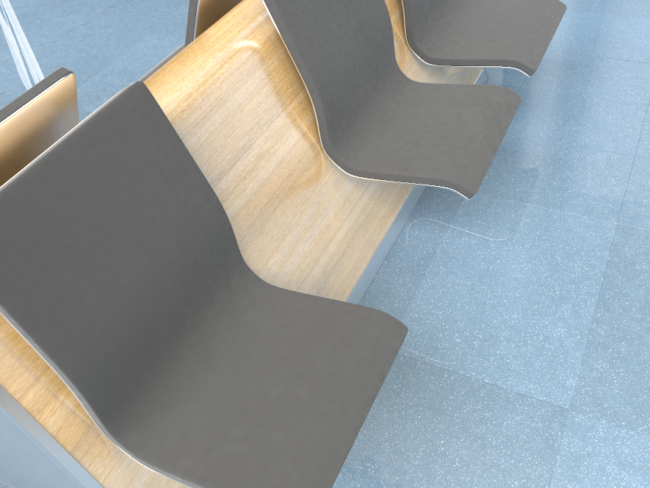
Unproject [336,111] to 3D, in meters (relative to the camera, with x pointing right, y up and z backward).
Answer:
(0.03, 0.37, -1.80)

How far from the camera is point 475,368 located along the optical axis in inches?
69.5

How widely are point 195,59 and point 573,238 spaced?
1.29 metres

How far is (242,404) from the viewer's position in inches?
50.8

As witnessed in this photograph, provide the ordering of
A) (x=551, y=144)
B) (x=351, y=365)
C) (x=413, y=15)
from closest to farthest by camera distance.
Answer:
(x=351, y=365), (x=413, y=15), (x=551, y=144)

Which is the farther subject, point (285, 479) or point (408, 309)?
point (408, 309)

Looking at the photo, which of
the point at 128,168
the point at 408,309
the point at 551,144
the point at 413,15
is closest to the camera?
the point at 128,168

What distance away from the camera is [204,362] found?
4.52ft

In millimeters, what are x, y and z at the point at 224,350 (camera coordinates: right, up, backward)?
(-218, -231, -1402)

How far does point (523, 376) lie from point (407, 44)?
1.18 m

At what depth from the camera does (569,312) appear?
1.87 metres

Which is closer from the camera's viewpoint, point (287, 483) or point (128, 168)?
point (287, 483)

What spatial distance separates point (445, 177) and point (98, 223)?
0.92 meters

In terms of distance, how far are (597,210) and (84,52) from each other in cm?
265

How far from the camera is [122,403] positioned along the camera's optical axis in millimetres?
1228

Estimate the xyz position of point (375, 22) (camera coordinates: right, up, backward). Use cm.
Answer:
(15, 66, -195)

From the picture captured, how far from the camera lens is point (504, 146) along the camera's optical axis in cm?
247

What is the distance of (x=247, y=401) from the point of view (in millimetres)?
1294

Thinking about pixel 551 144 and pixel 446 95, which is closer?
pixel 446 95

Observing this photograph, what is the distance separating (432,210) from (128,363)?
1.31 metres

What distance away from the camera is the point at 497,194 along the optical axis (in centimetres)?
227

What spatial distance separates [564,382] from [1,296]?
1357 mm

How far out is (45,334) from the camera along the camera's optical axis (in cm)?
107
